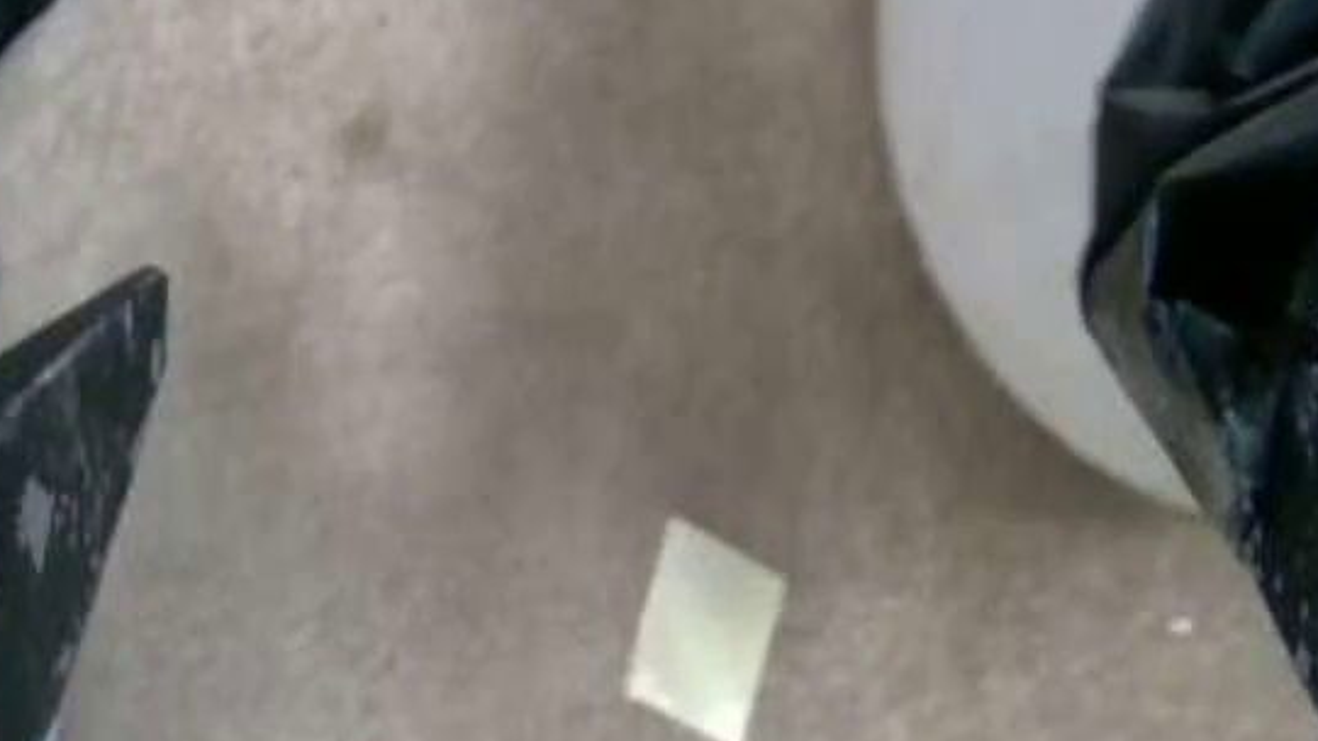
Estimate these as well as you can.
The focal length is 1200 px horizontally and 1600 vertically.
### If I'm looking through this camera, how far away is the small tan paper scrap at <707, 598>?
342 mm

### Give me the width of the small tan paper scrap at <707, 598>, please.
37 mm

